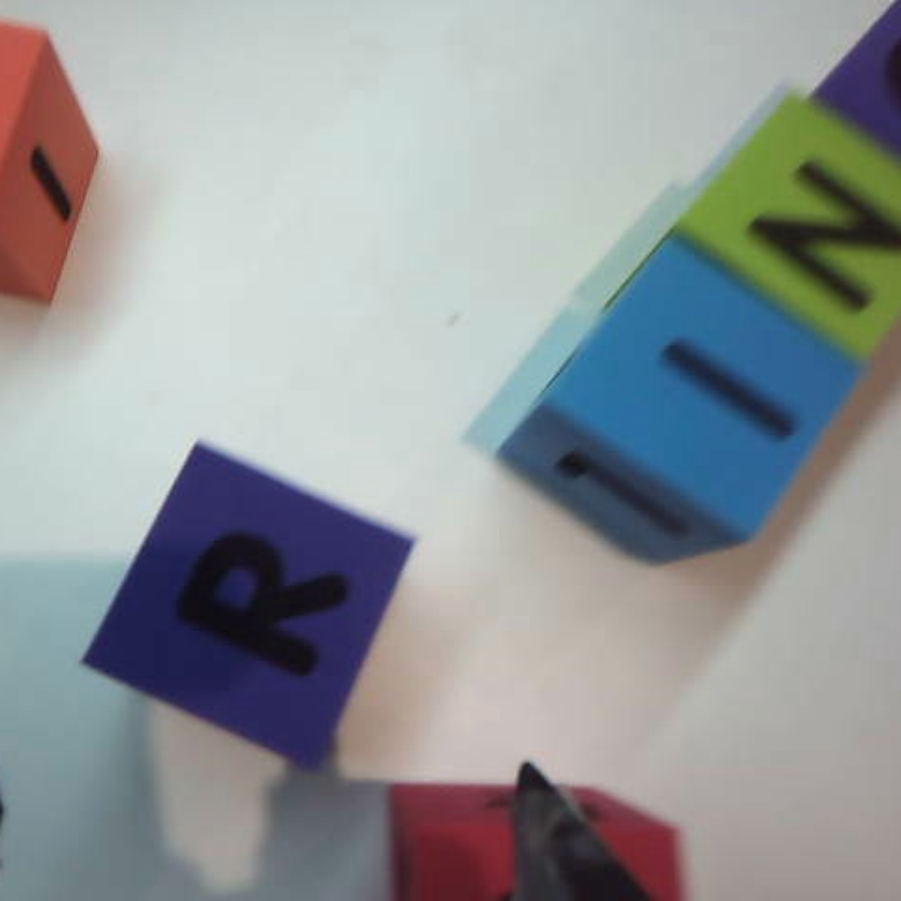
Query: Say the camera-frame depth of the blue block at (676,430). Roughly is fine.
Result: 182 millimetres
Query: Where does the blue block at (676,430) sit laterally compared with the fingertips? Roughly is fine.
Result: 81 millimetres right
